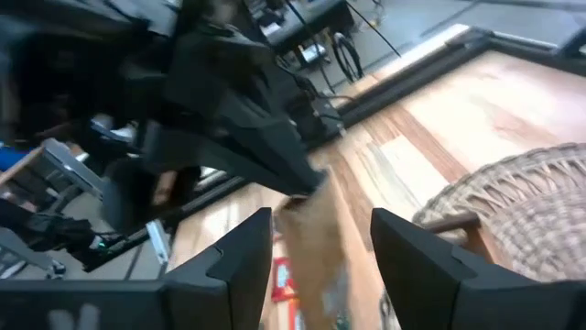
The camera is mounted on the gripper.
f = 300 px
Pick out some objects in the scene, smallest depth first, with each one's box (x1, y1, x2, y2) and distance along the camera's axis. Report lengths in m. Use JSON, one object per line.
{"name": "woven wicker basket", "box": [413, 144, 586, 281], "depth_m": 0.302}
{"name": "red packet", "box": [271, 258, 296, 302], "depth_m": 0.391}

